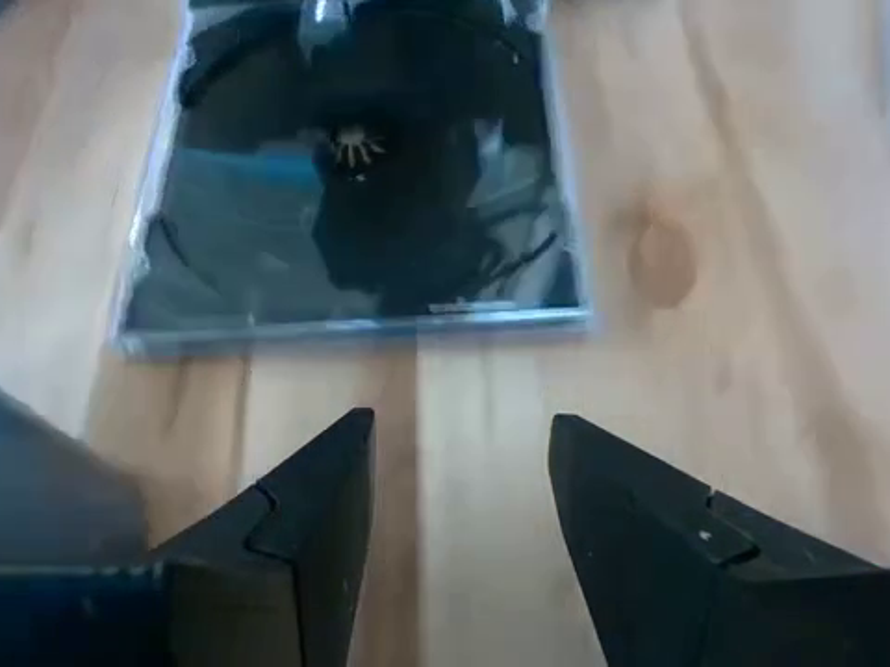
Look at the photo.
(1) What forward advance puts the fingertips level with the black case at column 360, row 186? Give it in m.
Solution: 0.078 metres
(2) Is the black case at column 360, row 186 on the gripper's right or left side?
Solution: left
